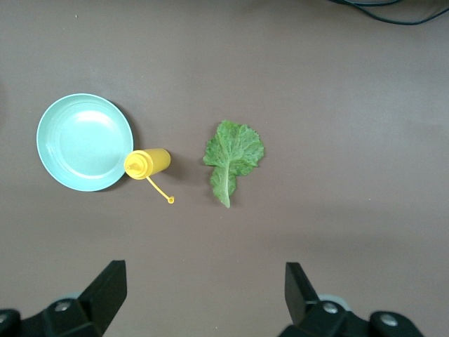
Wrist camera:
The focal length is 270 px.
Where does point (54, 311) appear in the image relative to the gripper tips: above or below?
In the image, point (54, 311) is below the gripper tips.
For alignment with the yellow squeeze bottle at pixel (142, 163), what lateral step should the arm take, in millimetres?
Something like 117 mm left.
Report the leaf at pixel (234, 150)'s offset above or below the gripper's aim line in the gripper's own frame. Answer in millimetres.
Go 53 mm up.
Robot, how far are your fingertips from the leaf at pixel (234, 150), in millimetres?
roughly 400 mm
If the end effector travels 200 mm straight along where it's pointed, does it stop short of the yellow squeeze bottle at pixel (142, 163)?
Yep
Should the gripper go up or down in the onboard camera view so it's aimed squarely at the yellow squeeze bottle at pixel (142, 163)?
Camera frame says up.
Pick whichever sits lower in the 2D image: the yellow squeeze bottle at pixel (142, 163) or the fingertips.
The fingertips are lower in the 2D image.
